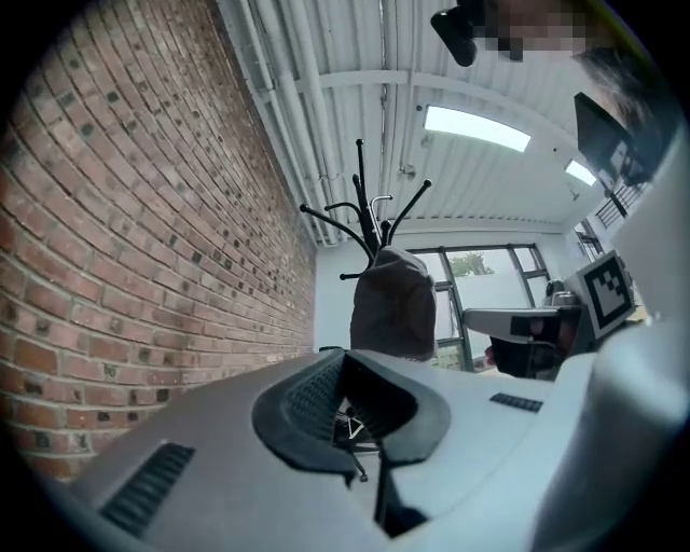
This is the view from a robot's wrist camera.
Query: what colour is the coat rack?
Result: Mostly black
Query: Estimate the distance between the camera and the spot at (208, 303). [feet] Digits only.
Result: 1.7
Query: What's the extra depth of the spot at (313, 129) beyond the spot at (395, 305) in feet? Digits only.
Result: 2.7
Query: distance from camera to the spot at (370, 163) in feet? Digits only.
Result: 5.3
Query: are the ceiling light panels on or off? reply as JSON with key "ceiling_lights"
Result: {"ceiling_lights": "on"}
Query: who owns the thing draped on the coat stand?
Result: Can't tell from the photo
Query: Measure how far the spot at (486, 246) and the spot at (395, 305) are from each other. [feet] Digits only.
Result: 11.4
